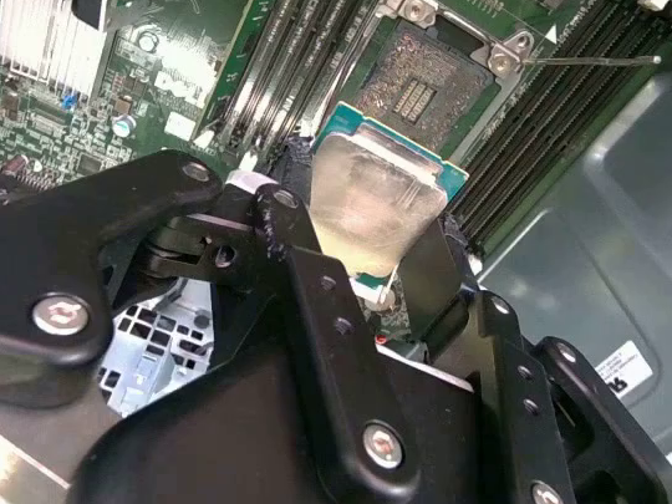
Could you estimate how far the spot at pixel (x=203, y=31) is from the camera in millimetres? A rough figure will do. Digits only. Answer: 218
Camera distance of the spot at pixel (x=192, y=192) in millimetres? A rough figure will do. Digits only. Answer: 98
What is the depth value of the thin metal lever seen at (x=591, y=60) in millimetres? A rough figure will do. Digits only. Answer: 212
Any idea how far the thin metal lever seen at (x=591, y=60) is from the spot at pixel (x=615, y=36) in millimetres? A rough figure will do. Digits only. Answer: 16
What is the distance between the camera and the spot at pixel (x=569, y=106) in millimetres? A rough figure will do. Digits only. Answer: 230
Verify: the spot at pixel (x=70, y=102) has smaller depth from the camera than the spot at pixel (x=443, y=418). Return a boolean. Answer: false
